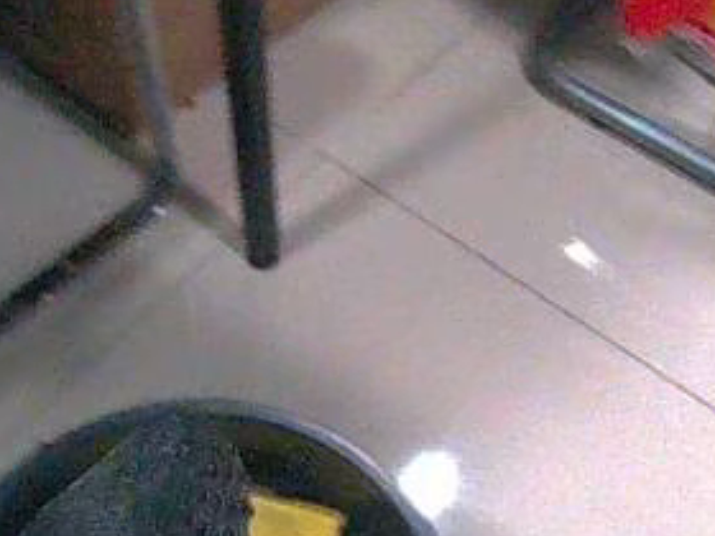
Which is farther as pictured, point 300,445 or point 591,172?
point 591,172

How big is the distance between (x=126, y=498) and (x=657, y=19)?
0.28 m

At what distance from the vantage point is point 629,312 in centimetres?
90.6

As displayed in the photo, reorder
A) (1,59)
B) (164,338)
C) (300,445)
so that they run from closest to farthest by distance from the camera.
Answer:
(300,445) < (164,338) < (1,59)

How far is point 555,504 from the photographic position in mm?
794

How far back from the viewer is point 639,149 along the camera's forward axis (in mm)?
1020

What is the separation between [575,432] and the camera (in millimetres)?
833

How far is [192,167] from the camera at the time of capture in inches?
37.76

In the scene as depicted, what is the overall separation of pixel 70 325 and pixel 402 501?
0.42 m

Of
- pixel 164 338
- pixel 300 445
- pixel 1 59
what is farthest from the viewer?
pixel 1 59

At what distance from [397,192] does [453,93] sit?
14.1 centimetres

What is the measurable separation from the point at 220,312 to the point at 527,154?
334 mm

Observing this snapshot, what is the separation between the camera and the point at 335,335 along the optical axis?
87.0 cm

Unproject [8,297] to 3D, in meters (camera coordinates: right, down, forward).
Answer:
(-0.279, 0.025, 0.868)

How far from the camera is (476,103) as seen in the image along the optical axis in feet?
3.39

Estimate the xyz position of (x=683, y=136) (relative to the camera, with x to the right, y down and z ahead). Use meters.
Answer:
(0.322, -0.129, 1.031)

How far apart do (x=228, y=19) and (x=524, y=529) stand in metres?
0.42

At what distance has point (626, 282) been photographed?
36.40 inches

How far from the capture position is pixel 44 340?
854mm

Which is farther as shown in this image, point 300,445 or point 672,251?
point 672,251

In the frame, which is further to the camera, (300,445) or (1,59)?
(1,59)

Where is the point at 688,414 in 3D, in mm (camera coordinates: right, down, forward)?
(277, 122, 851)

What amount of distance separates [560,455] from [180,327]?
325 mm
